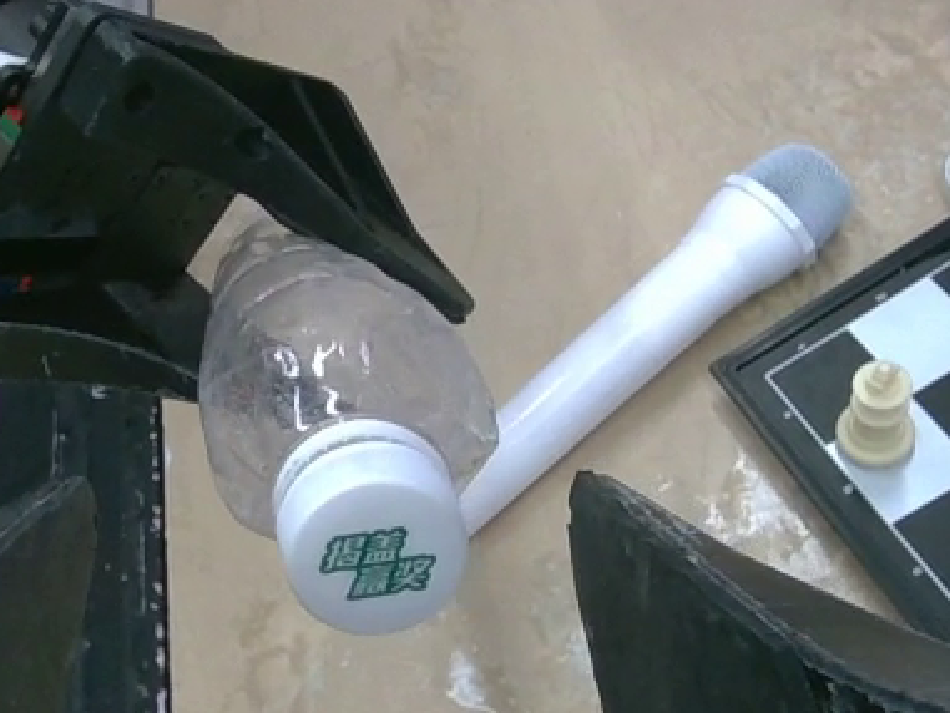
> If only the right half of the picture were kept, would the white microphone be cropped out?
no
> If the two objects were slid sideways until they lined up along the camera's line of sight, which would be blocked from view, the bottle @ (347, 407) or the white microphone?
the white microphone
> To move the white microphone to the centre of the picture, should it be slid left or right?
left
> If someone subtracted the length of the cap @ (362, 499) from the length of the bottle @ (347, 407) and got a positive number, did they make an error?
no
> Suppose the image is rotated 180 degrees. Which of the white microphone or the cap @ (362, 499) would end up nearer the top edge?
the cap
